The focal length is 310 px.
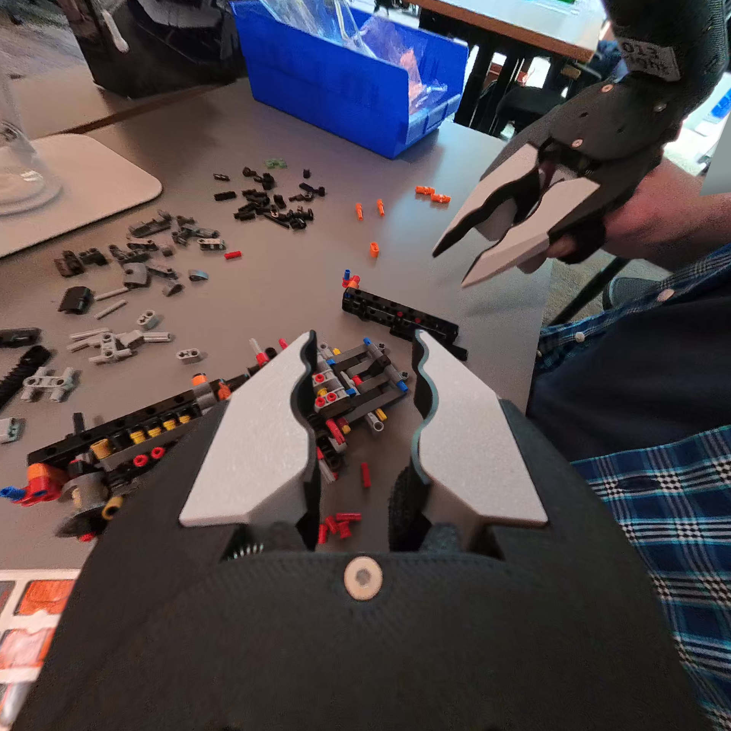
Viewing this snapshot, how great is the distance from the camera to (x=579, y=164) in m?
0.209

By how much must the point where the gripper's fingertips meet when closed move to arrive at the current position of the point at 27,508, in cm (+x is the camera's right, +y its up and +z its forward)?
(-18.6, -9.4, 1.8)

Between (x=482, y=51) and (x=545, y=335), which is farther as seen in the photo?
(x=482, y=51)

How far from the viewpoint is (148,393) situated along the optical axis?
21.4 centimetres

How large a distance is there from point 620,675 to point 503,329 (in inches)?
11.37

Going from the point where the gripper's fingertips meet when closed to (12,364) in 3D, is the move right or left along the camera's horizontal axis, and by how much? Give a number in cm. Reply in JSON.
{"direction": "left", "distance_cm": 24.2}

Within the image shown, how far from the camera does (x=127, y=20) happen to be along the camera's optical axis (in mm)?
394

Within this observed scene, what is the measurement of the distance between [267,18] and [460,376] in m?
0.566

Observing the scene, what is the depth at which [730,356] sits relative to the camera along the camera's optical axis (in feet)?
0.569

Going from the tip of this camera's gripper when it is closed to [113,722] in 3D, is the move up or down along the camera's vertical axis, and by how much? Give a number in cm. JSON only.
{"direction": "down", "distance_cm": 5.8}

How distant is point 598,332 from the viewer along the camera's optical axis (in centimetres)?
26.9

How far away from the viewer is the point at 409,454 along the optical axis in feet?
0.716

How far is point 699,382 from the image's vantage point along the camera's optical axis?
6.90 inches

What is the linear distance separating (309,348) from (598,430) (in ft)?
0.647

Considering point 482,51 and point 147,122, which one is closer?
point 147,122

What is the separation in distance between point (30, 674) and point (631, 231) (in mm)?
436

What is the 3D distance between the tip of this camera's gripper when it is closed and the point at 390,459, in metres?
0.104

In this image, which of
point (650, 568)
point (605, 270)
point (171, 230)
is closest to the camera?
point (650, 568)

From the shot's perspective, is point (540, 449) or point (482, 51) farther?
point (482, 51)

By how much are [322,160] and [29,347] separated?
0.388 meters

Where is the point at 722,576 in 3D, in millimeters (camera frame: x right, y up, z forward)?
(148, -88, 127)

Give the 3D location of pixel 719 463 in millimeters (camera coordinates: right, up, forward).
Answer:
(159, -44, 138)

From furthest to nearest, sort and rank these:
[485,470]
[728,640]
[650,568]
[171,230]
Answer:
[171,230]
[650,568]
[728,640]
[485,470]

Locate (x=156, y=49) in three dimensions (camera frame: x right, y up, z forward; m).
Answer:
(-0.295, 0.446, 0.433)

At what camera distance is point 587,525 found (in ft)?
0.198

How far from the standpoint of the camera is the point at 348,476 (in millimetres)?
204

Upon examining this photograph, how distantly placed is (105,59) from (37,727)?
0.661 m
